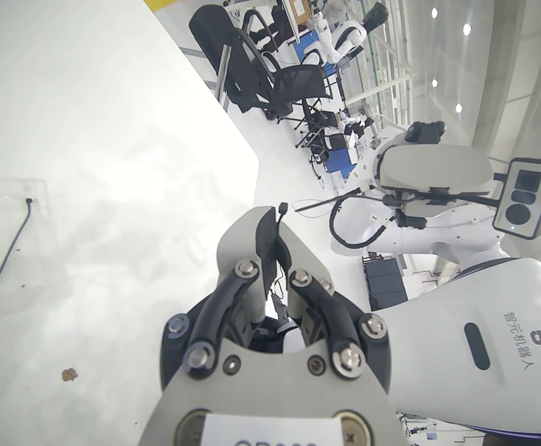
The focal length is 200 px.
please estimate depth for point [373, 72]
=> Estimated at 4745mm.
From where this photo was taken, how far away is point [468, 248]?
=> Its depth is about 415mm.
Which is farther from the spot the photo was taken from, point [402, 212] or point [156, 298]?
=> Point [156, 298] is more distant.
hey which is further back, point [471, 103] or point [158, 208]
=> Point [471, 103] is the more distant one.
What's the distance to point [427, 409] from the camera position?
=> About 325mm.
